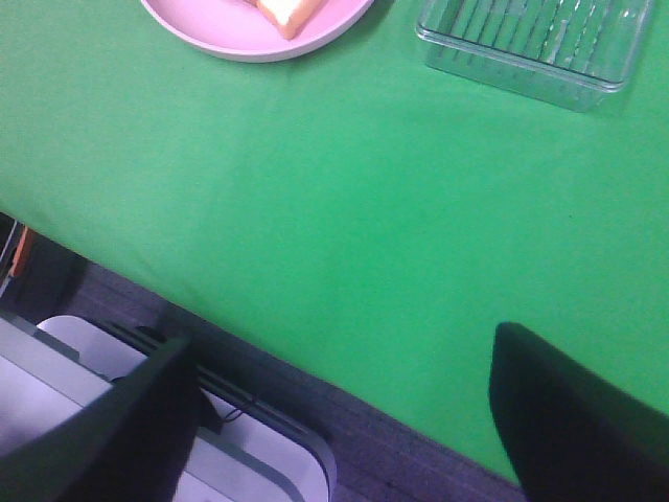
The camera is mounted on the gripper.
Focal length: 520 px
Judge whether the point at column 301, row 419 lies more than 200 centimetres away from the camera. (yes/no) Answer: no
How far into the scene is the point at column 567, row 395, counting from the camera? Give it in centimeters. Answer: 8.7 centimetres
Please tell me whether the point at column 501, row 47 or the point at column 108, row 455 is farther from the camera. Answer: the point at column 501, row 47
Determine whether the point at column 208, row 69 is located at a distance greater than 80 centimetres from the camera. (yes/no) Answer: no
